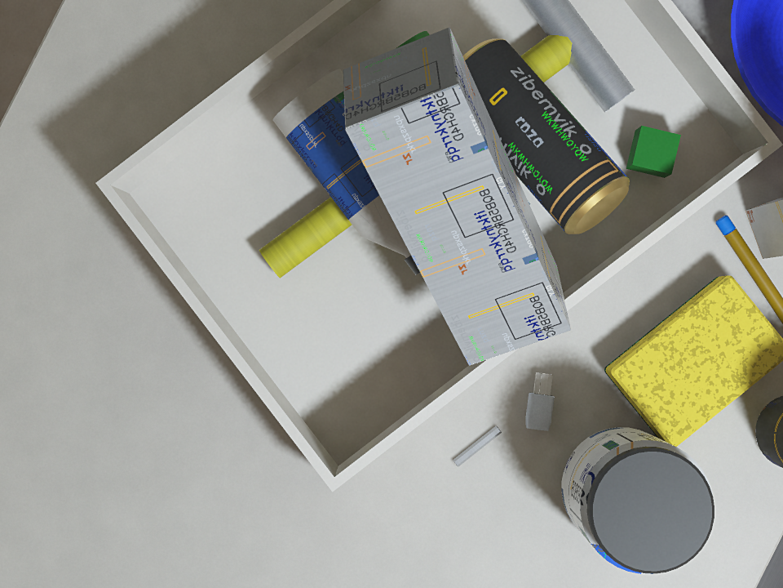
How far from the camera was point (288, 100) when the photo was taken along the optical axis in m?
1.069

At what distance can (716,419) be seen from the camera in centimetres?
106.9

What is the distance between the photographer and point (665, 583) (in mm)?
1068

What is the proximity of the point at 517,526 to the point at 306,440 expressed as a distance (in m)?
0.179

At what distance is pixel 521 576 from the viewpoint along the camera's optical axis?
1068mm

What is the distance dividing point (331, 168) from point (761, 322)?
1.039ft

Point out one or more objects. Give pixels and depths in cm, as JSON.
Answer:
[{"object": "plug", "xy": [540, 403], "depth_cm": 105.6}, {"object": "can", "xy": [546, 140], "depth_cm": 94.7}]

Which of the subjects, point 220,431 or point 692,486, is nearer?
point 692,486

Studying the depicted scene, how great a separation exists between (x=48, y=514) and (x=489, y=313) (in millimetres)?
362

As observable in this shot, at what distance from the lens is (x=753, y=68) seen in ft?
3.435

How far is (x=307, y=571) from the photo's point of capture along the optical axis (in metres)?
1.068

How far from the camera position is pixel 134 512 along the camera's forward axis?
1069 millimetres

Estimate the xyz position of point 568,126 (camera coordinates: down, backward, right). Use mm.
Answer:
(-107, -952, 113)

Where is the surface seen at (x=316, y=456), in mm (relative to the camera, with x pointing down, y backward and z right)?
(109, -994, -50)

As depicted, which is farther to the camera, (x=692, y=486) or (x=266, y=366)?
(x=266, y=366)

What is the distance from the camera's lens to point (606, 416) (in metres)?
1.069

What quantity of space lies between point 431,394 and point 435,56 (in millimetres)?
282

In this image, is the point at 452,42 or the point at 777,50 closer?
the point at 452,42
